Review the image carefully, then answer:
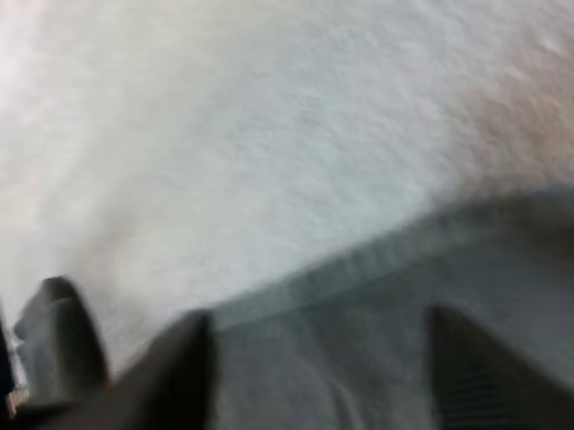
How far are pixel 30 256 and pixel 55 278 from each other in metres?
0.07

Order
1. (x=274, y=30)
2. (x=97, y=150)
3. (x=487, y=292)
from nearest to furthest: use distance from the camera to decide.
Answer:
(x=487, y=292), (x=274, y=30), (x=97, y=150)

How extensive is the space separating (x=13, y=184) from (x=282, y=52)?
398 millimetres

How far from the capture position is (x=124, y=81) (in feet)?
1.22

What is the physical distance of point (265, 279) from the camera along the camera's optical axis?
0.29 m

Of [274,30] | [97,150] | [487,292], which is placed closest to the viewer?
[487,292]

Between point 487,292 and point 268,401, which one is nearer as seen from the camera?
point 487,292

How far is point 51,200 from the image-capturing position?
487 mm

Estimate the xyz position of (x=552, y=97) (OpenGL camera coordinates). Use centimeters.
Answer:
(8.3, 4.0, -17.6)

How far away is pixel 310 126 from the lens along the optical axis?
0.833 ft

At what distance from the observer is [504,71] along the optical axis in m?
0.19

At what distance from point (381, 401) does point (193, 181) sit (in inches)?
6.65

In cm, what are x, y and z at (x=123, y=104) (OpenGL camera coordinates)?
(-11.7, 8.2, -37.6)

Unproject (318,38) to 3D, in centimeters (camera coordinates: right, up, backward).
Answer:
(1.1, 8.2, -24.3)

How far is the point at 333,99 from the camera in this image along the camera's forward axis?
24.2cm

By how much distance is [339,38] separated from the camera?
0.23 meters

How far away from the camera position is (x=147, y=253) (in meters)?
0.38

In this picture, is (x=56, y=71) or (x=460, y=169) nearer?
(x=460, y=169)

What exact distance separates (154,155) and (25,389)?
10.97 inches

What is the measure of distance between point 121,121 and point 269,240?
0.536ft

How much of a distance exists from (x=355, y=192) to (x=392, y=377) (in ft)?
0.27

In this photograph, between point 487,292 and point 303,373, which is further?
point 303,373

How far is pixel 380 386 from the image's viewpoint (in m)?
0.24
